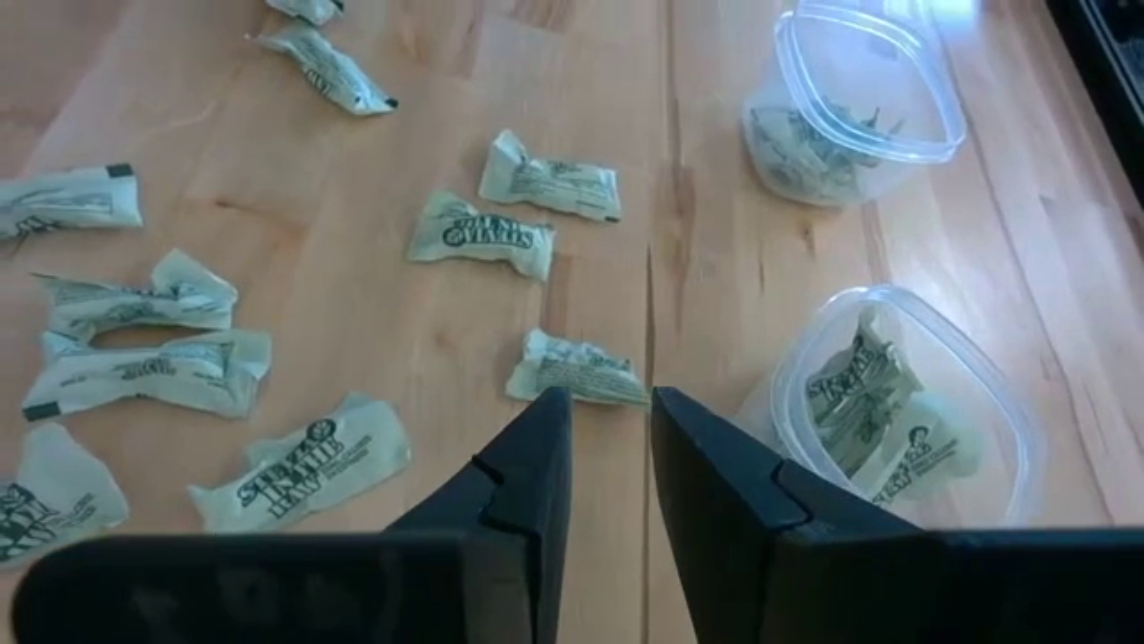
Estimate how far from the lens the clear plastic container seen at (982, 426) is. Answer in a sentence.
It's about 198 millimeters away.
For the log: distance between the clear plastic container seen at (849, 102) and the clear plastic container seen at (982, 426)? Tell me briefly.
Somewhere around 161 millimeters.
